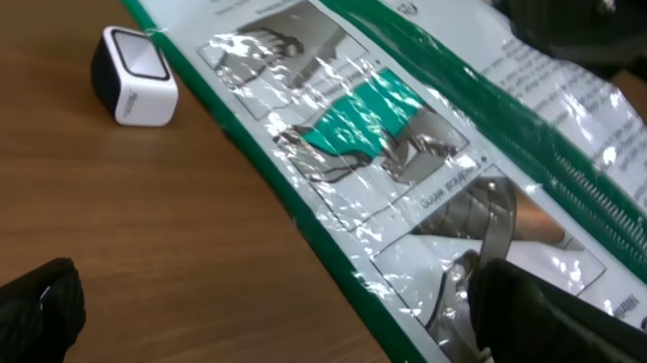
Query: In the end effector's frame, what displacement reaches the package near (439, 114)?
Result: 4.9cm to the right, 2.1cm up, 4.6cm forward
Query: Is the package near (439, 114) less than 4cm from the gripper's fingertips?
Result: Nope
